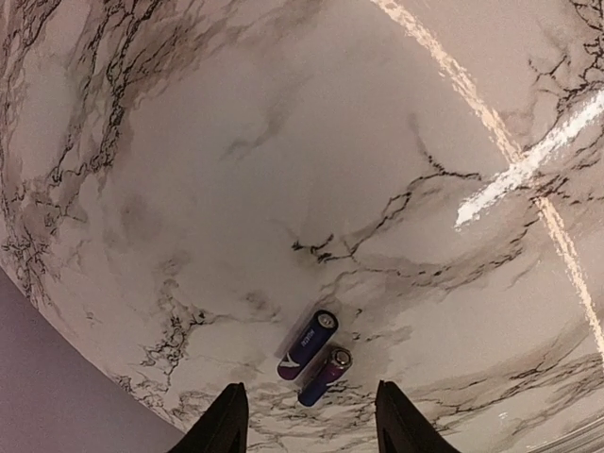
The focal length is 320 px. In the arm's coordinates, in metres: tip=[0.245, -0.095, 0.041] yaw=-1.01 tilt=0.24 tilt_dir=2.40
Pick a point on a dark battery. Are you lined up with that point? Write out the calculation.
Dark battery: at (322, 326)
Spot straight below the gripper: (327, 339)
Error right in the picture ≈ -0.003 m
Error up in the picture ≈ 0.007 m
Picture right, in the arm's axes = (cos(yaw), sin(yaw)) = (cos(-1.01), sin(-1.01)) = (0.532, -0.847)
Picture up, in the arm's axes = (-sin(yaw), cos(yaw)) = (0.847, 0.532)
Move = error right × picture right + error up × picture up = -0.003 × (0.532, -0.847) + 0.007 × (0.847, 0.532) = (0.004, 0.006) m
Target = tip + move = (0.245, -0.095) + (0.004, 0.006) = (0.249, -0.089) m
Distance to move = √(0.004² + 0.006²) = 0.007 m
Lined up (within 0.02 m)? 0.007 < 0.02, so yes
